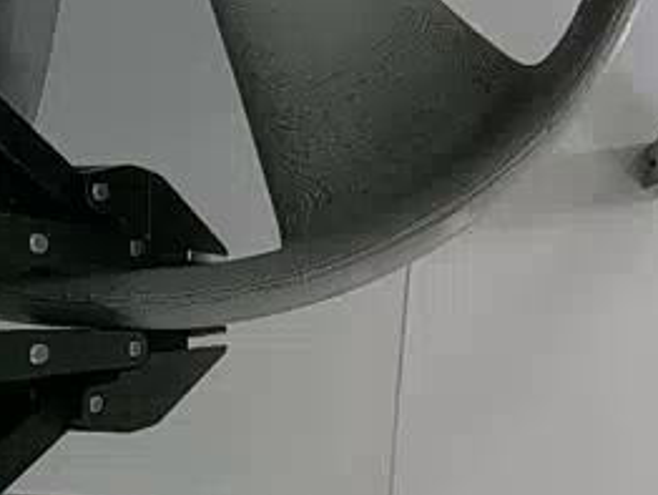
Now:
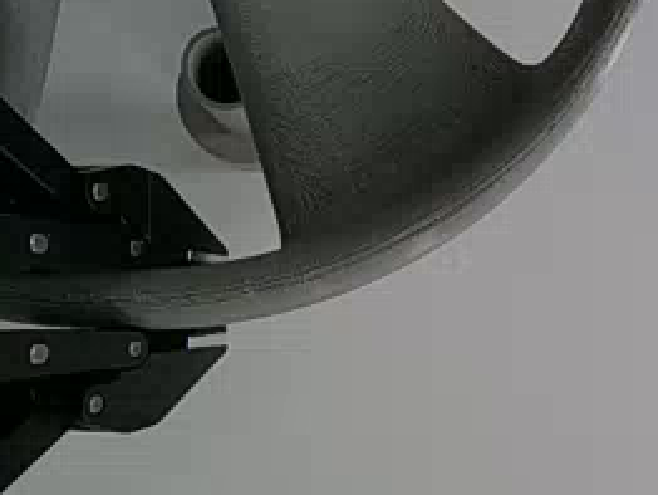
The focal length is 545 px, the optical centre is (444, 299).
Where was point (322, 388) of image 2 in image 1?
out of view
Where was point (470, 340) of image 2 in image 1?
out of view
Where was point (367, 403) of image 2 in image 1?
out of view
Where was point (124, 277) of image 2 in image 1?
on the gripper
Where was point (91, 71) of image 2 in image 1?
hidden
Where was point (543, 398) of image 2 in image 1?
out of view
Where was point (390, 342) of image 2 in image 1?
out of view
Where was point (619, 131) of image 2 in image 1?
out of view
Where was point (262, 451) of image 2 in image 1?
out of view
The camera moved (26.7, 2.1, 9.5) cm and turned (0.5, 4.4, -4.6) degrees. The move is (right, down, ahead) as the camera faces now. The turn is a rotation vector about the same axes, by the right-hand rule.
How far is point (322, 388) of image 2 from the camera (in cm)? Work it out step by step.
Match in image 1: out of view, so can't triangulate
Depth ~ 36.2 cm
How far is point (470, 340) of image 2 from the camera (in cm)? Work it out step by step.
Match in image 1: out of view, so can't triangulate
Depth ~ 37.7 cm
